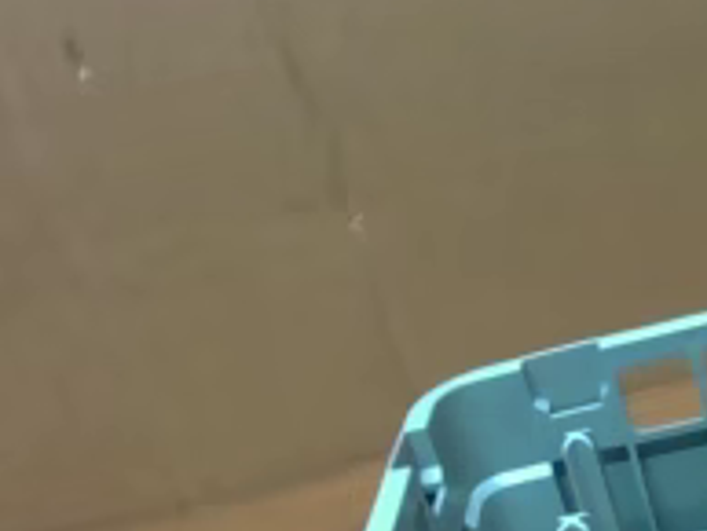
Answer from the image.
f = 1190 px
The distance from the camera to the spot at (489,166) comes out to 60.3 centimetres.
The straight-line distance between the spot at (353,324) and the spot at (313,287) is 2.8 centimetres.
The range from the camera to the spot at (353,324) is 64.2 centimetres.
As far as I can tell, the spot at (463,137) is 60.0 centimetres from the camera.
Between the spot at (617,382) and the spot at (313,287), the lens is nearest to the spot at (617,382).
The distance between the lens and the spot at (159,108) is 62.5 centimetres.
Measured from the camera, the spot at (393,272) is 62.9 centimetres away.
